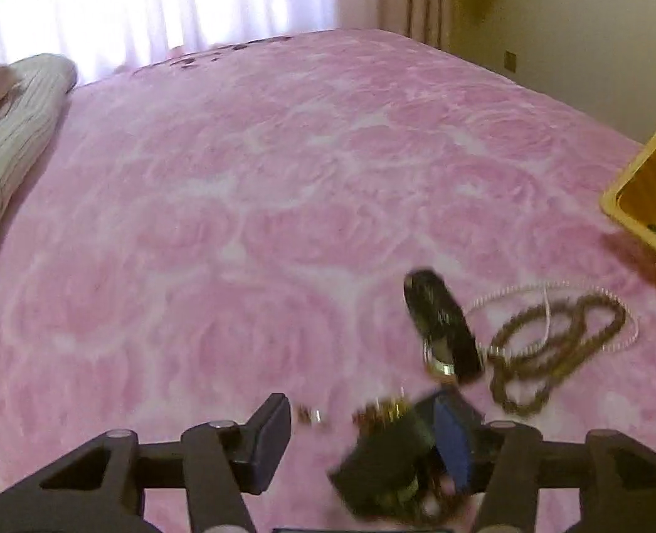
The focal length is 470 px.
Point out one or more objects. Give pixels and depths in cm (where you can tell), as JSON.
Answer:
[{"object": "thin pearl string", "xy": [564, 294]}, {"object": "black bracelet", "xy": [441, 332]}, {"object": "brown bead necklace", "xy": [552, 350]}, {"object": "pink bedspread", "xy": [226, 219], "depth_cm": 42.3}]

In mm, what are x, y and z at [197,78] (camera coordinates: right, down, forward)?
(-287, -410, 932)

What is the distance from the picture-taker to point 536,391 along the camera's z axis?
9.26 inches

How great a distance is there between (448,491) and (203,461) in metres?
0.15

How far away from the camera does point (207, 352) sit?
0.926ft

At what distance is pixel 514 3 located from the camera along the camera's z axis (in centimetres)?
167.6

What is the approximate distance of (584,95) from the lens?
4.906ft

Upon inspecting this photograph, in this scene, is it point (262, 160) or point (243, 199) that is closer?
point (243, 199)

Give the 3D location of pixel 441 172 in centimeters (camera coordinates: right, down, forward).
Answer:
(11.7, -9.9, 47.1)

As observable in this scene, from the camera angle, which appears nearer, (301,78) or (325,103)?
(325,103)

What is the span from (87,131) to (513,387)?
31.38 inches

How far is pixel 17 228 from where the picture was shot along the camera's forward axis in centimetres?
45.4

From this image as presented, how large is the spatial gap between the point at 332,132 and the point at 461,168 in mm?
194

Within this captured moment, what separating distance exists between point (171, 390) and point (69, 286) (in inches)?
6.60

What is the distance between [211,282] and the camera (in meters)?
0.34

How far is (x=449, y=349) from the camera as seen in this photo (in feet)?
0.80

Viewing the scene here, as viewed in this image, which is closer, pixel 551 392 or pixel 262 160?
pixel 551 392

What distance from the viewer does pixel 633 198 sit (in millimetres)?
321
